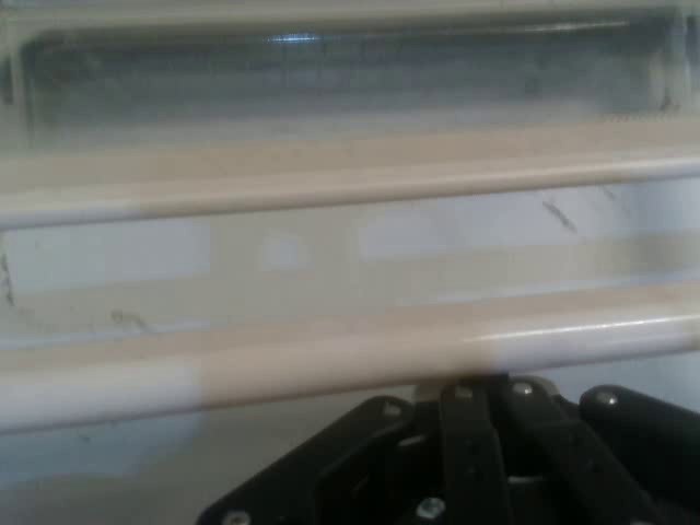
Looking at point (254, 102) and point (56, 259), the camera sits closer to point (56, 259).
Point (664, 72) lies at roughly 41.1cm from the camera.
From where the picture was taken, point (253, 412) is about 28.4cm away.
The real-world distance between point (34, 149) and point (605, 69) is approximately 33.5cm.
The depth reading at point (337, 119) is 37.9cm.
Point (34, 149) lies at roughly 35.5cm from the camera.
